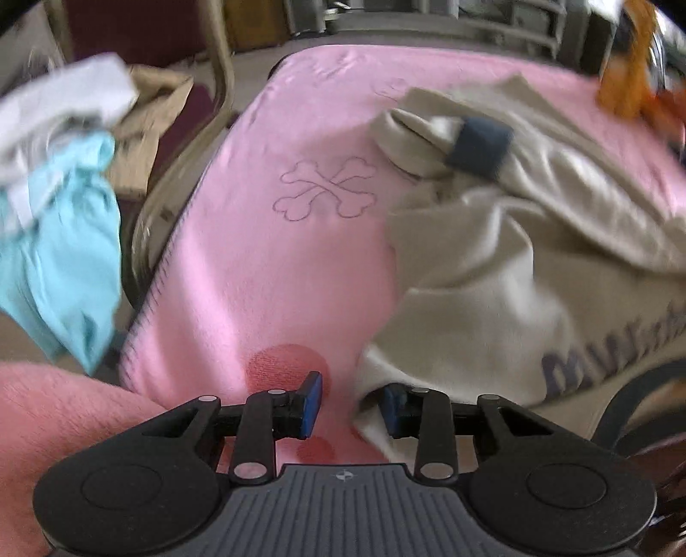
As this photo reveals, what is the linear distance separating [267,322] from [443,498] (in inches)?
5.91

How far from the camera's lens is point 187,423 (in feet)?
0.262

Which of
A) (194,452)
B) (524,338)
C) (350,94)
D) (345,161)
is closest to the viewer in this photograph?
(194,452)

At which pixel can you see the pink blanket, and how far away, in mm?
(266, 274), 202 mm

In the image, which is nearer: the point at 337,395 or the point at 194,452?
the point at 194,452

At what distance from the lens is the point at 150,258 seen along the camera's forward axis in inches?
9.30

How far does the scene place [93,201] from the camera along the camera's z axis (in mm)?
185

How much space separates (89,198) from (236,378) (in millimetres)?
192

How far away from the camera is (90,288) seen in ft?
0.594

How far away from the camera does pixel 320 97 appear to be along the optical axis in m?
0.328

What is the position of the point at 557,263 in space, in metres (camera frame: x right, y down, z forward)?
(0.130, -0.024, 0.165)

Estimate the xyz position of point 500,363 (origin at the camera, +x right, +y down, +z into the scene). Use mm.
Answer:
(76, 30, 142)

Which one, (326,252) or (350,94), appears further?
(350,94)

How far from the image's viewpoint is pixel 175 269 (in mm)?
214

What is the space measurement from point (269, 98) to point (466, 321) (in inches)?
14.56

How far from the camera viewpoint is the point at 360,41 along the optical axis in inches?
57.54

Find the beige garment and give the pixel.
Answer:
[493, 274]

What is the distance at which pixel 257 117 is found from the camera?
319mm

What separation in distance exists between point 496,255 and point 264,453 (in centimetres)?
14.8
